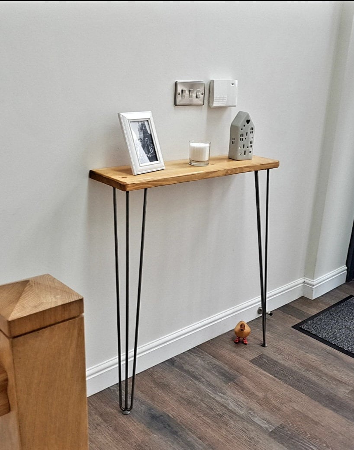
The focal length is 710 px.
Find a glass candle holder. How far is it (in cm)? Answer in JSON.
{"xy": [199, 153], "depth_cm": 236.2}
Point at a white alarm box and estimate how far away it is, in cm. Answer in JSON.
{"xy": [223, 93], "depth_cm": 250.0}
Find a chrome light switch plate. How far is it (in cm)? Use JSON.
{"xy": [189, 93], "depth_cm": 241.0}
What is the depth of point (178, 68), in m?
2.362
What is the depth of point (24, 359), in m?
1.668
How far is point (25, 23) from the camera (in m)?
1.994
